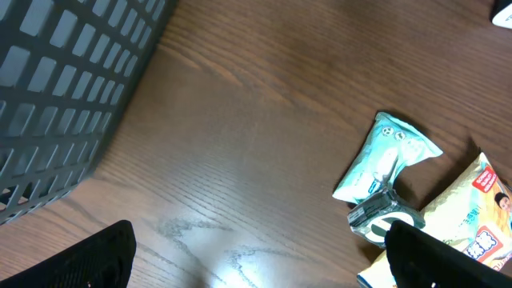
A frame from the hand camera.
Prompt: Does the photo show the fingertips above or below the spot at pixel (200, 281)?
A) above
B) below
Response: A

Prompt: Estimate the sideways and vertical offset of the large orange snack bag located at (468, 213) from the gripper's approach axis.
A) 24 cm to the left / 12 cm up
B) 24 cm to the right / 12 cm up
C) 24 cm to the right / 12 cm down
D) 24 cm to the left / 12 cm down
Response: C

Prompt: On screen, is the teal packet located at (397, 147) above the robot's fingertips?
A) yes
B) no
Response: A

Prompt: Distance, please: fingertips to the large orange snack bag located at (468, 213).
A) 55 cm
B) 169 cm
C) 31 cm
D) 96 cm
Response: C

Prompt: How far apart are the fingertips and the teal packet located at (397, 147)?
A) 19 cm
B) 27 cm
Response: B

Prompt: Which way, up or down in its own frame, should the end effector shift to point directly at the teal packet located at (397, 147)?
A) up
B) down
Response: B

